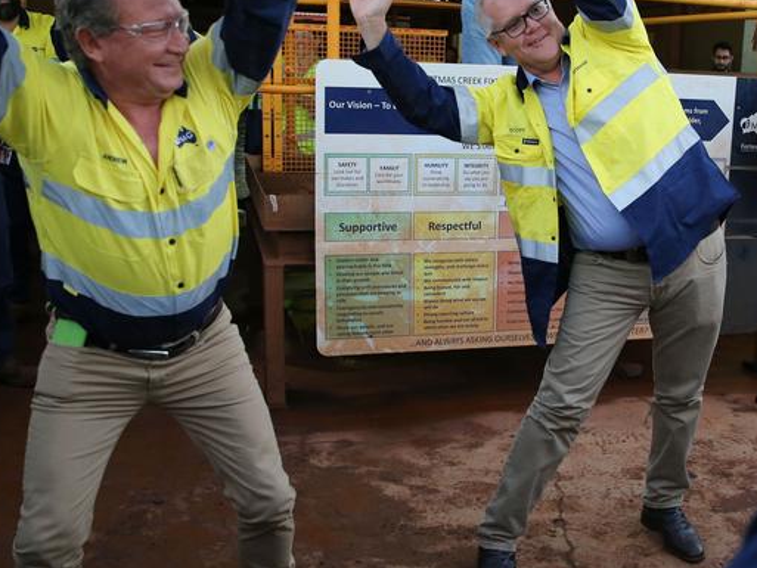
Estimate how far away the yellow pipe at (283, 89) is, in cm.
389.3
